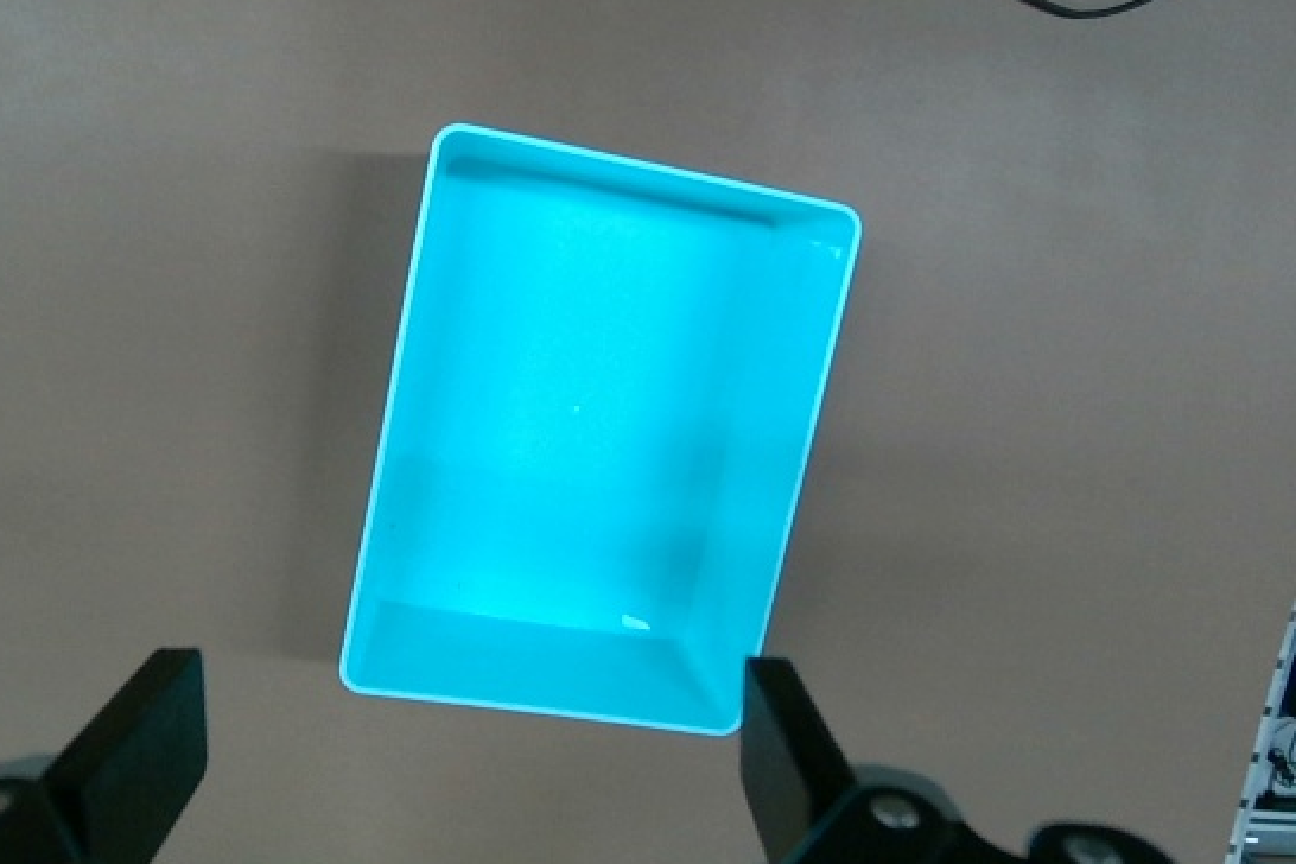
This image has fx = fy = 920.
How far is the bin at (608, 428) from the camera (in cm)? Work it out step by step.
True size: about 26.2 cm
Opposite edges: (387, 403), (801, 486)
Size in pixels = sqrt((801 - 387)^2 + (486 - 403)^2) = 422 px
Depth = focal length * true size / size in pixels = 920 * 26.2 / 422 = 57.1 cm
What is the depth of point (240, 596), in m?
0.602
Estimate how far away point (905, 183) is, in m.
0.615
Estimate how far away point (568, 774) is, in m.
0.646
